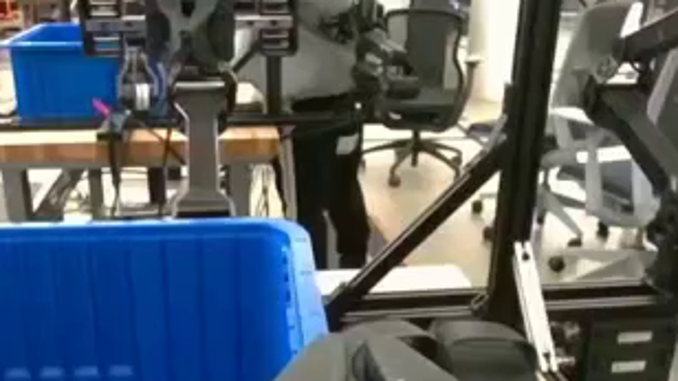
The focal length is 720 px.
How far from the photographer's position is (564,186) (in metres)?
3.500

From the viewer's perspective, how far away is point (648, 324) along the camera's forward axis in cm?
97.9

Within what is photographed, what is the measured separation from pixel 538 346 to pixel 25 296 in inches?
22.95

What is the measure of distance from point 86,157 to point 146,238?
1418mm

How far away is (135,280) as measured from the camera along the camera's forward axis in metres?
0.653

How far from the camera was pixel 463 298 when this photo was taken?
0.974 meters

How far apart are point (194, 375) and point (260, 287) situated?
11.6cm

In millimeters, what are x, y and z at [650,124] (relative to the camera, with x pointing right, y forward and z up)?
(422, 1002, 88)

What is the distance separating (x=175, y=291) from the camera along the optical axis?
660 mm

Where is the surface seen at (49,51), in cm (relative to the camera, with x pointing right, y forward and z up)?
(-86.1, 210.4, 41.0)

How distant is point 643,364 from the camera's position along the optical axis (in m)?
0.996

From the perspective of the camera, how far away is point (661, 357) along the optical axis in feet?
3.285

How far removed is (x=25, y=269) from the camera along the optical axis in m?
0.638

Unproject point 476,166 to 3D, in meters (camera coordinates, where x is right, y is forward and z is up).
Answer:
(0.166, 0.884, 0.028)

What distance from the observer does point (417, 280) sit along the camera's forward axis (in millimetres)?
1042
